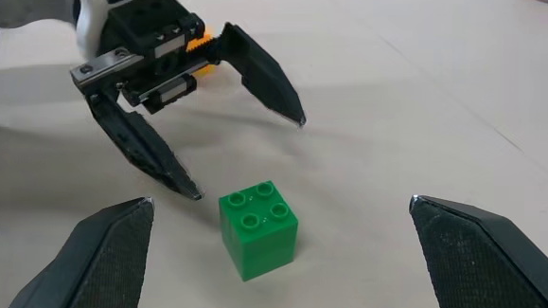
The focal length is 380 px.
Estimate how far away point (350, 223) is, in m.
0.218
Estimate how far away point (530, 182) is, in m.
0.244
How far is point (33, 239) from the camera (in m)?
0.214
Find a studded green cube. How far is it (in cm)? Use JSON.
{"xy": [258, 225], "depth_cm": 17.6}
